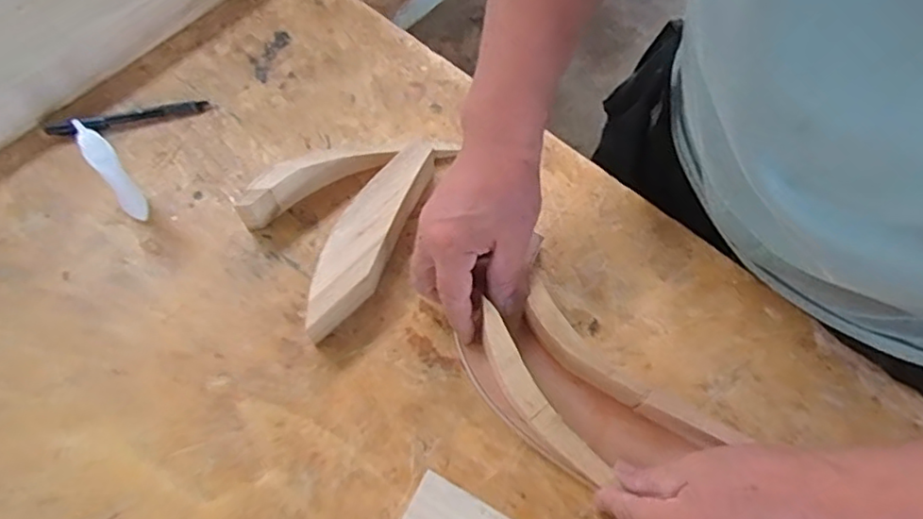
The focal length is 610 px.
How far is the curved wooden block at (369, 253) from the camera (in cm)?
50.0
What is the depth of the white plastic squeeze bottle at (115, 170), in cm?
48.0
